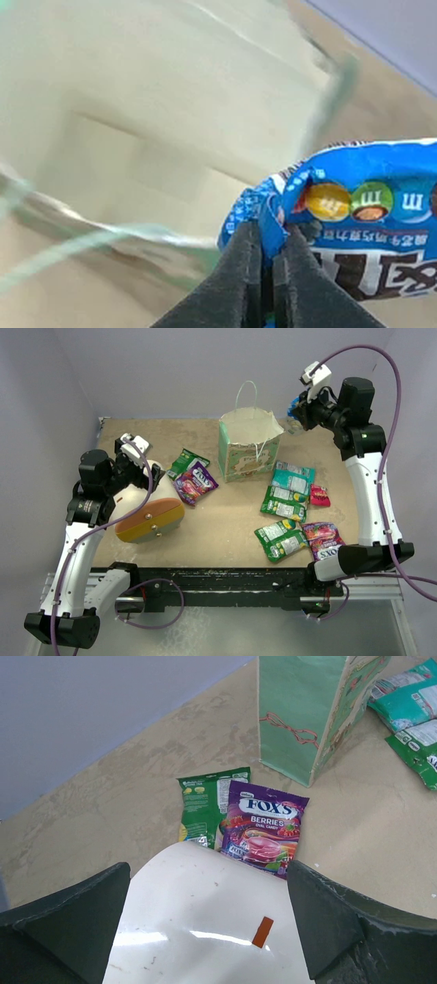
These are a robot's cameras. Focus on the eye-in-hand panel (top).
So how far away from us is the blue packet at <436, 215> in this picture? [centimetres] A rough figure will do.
about 15 centimetres
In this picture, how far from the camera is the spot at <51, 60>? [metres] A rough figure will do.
about 0.47 metres
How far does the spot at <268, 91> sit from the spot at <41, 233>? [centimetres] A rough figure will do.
about 25 centimetres
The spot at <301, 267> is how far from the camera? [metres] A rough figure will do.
about 0.11 metres
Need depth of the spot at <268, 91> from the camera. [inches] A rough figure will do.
about 16 inches
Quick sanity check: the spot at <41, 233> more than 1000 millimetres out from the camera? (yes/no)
no
